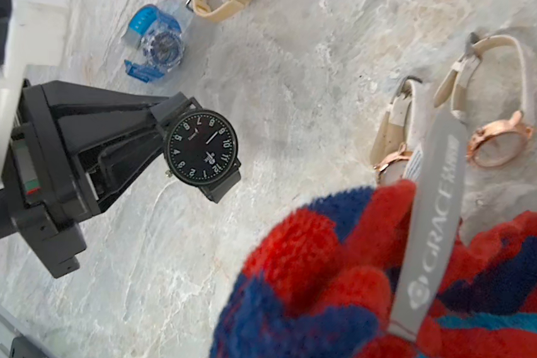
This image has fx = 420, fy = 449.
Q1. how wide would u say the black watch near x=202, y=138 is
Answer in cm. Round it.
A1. Roughly 5 centimetres

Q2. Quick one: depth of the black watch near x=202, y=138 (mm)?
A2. Roughly 234 millimetres

